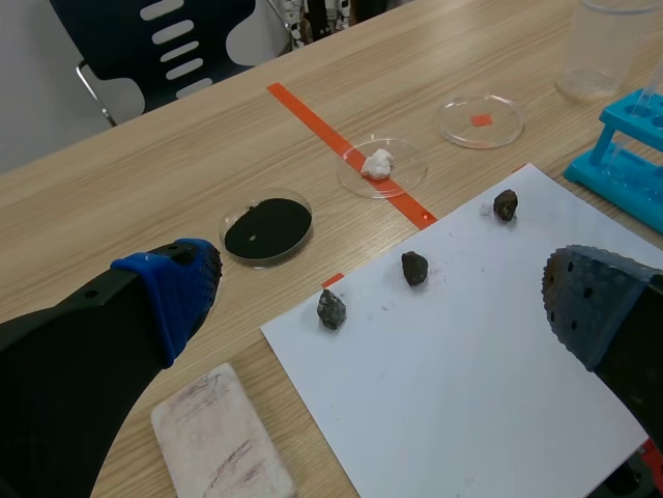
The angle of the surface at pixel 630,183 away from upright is 85 degrees.
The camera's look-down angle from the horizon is 51 degrees.
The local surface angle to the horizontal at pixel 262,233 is 3 degrees.
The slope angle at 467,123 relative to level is 0 degrees.
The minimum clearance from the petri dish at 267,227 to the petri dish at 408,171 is 4.3 cm.
